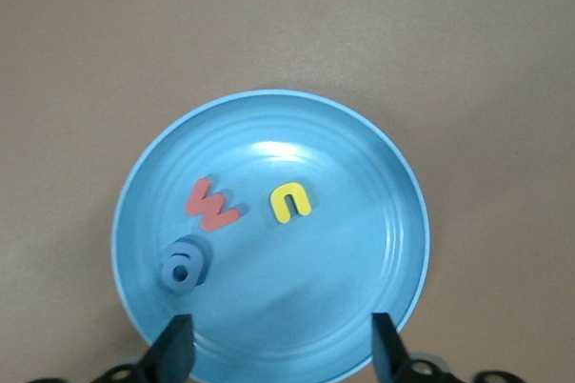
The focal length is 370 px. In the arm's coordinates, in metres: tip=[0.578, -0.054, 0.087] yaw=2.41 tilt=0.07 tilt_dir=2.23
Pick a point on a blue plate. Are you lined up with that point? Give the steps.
Blue plate: at (284, 302)
Going straight down, the gripper lands at: (280, 261)
Error right in the image ~ 0.002 m
Error up in the image ~ -0.029 m
Image right, in the arm's axes = (cos(yaw), sin(yaw)) = (cos(2.41), sin(2.41)) = (-0.744, 0.668)
Image up, in the arm's axes = (-sin(yaw), cos(yaw)) = (-0.668, -0.744)
Move = error right * image right + error up * image up = 0.002 * (-0.744, 0.668) + (-0.029) * (-0.668, -0.744) = (0.018, 0.023) m
Target = tip + move = (0.578, -0.054) + (0.018, 0.023) = (0.596, -0.031) m
Distance to move = sqrt(0.018**2 + 0.023**2) = 0.029 m
Lined up (within 0.02 m)? 0.029 >= 0.02, so no
